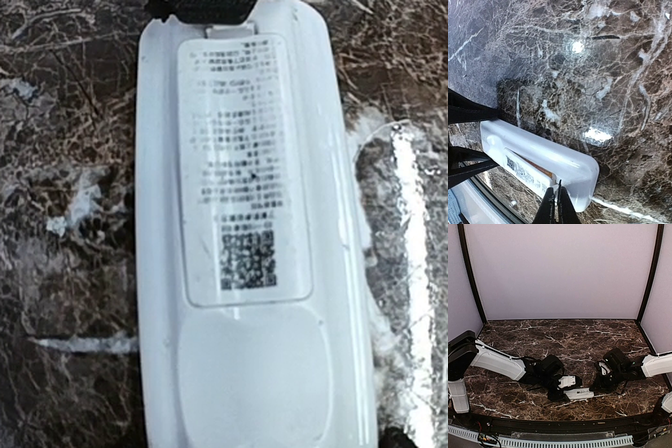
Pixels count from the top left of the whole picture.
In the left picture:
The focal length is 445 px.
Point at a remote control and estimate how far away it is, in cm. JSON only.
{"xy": [256, 386], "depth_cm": 8.0}
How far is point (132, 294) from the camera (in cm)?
10.5
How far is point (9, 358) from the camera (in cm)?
10.2
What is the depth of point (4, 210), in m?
0.111
